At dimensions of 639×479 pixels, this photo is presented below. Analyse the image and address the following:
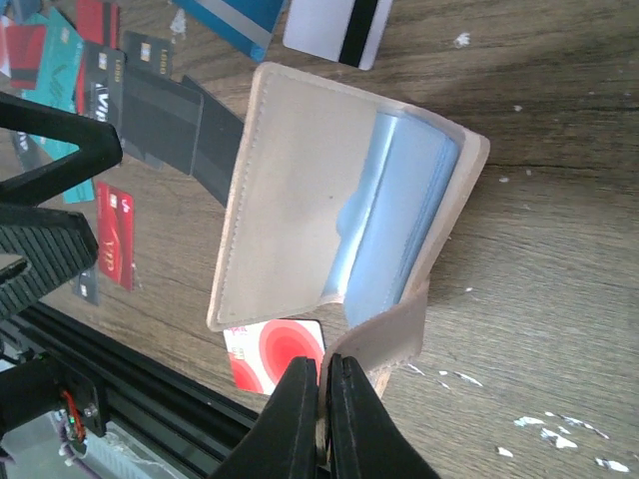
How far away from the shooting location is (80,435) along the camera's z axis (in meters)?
0.430

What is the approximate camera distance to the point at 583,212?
14.3cm

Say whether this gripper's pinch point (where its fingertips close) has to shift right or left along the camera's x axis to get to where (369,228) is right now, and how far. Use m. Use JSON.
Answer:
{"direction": "right", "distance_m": 0.022}

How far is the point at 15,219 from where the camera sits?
94mm

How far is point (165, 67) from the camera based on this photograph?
0.255 metres

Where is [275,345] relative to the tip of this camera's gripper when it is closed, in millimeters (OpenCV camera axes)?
(-29, 33, 152)

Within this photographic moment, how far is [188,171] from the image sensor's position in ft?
0.857

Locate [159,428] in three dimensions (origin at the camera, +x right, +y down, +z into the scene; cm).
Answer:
(-14.3, 17.2, 35.0)

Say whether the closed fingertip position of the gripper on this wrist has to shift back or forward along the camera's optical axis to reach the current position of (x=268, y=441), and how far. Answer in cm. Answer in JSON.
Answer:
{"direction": "back", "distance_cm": 3.8}

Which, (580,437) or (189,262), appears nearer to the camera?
(580,437)

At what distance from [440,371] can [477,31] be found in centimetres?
15.0

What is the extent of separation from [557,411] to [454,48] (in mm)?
156

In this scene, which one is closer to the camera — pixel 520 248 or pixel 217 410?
pixel 520 248

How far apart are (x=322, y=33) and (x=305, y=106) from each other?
0.256ft

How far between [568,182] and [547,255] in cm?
2.9

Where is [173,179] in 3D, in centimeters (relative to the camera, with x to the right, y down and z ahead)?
(-10.1, -4.2, 27.2)

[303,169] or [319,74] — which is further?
[319,74]

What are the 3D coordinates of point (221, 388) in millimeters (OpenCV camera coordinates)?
(-72, 111, 289)

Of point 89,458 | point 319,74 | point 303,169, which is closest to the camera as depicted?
point 303,169

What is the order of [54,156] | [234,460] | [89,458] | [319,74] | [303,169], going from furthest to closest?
[89,458], [54,156], [319,74], [303,169], [234,460]

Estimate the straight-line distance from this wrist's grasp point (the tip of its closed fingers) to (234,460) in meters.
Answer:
0.044

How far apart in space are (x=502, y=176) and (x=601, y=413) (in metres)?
0.102

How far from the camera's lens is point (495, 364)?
6.76 inches

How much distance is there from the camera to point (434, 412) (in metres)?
0.193

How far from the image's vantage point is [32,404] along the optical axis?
41.1 centimetres

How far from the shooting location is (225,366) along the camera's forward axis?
11.06 inches

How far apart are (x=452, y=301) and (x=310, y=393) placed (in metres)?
0.120
